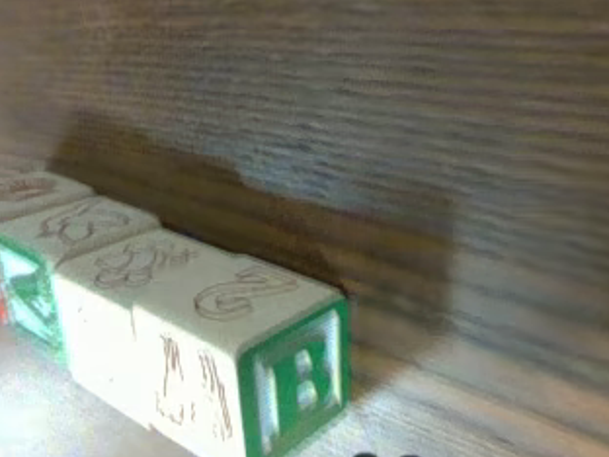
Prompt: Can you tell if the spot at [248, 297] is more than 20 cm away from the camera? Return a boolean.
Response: False

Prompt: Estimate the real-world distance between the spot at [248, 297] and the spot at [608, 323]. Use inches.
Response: 2.6 in.

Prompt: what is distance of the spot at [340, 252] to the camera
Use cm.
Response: 12.5 cm.

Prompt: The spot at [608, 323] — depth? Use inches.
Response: 3.6 in.

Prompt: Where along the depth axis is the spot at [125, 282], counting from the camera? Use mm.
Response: 134 mm.

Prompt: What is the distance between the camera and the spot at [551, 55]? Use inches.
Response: 3.4 in.

